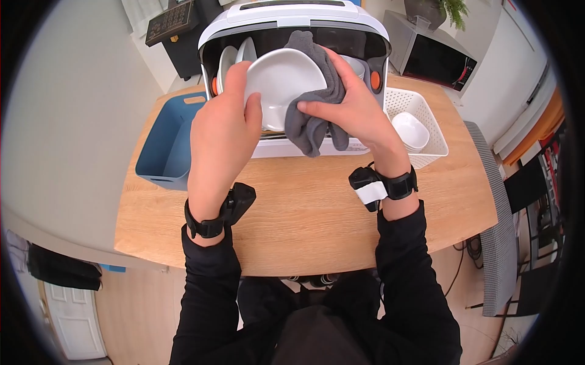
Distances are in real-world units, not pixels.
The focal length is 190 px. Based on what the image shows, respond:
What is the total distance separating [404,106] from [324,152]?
0.275 m

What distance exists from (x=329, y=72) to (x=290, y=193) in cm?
25.8

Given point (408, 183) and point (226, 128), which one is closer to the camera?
point (226, 128)

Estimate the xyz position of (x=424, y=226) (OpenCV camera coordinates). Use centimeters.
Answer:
(22.8, 8.0, 23.8)

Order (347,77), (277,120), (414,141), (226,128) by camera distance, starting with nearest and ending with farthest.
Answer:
1. (226,128)
2. (347,77)
3. (277,120)
4. (414,141)

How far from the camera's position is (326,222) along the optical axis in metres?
0.356

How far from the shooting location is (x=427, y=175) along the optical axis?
0.370 meters

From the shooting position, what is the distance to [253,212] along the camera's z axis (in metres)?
0.374

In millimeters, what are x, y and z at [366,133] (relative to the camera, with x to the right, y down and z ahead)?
(90, -50, 192)

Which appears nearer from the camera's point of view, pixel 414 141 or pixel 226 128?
pixel 226 128

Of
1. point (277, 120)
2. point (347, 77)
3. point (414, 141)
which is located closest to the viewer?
point (347, 77)

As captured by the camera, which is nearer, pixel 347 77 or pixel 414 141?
pixel 347 77

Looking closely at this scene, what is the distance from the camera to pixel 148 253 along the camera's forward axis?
1.134 ft

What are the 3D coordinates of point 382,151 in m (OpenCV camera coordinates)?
(0.116, -0.031, 0.200)

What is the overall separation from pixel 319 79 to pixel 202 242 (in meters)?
0.252

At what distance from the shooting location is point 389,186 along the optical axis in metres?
0.221

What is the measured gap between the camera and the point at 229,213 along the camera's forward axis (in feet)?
0.777

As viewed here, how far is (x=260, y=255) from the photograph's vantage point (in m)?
0.336

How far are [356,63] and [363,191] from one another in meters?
0.342

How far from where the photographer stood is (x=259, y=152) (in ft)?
1.370

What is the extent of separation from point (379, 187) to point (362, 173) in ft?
0.103

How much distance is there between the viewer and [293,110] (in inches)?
8.67

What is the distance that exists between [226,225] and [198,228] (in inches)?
2.86
